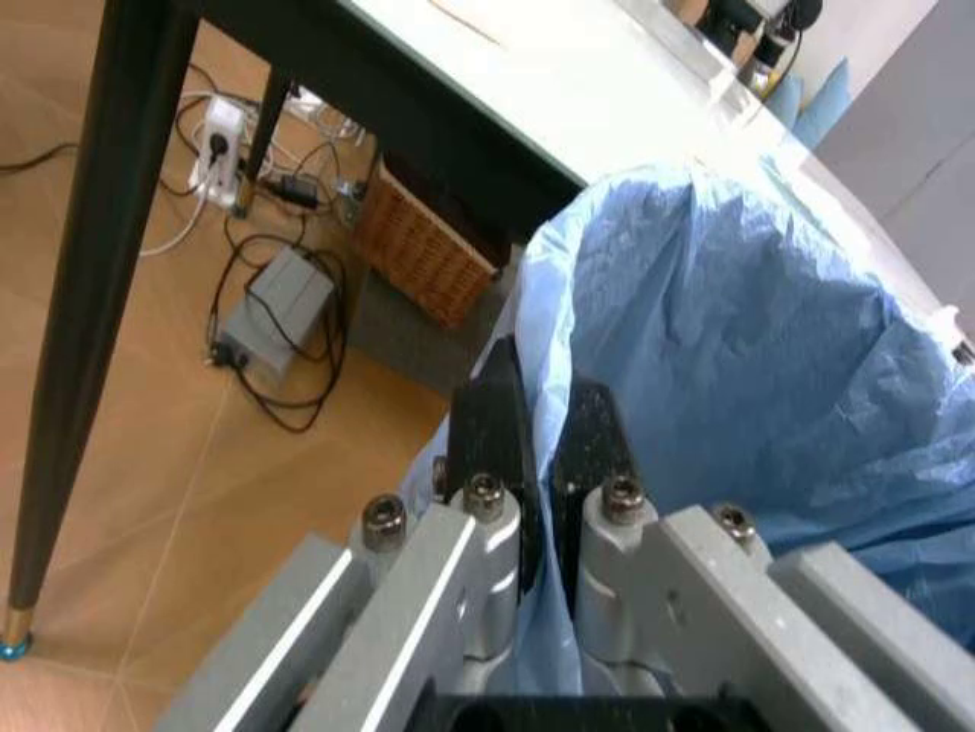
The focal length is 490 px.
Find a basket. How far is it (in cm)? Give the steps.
Pixel: (404, 240)
Edge pixels: (385, 278), (441, 219)
Size in pixels = sqrt((441 - 385)^2 + (278 - 219)^2) = 81 px
Physical size: about 17.5 cm
Distance from the camera = focal length * physical size / size in pixels = 490 * 17.5 / 81 = 105.9 cm
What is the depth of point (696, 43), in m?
0.860
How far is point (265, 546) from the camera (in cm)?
83.0
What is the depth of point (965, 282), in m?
1.329
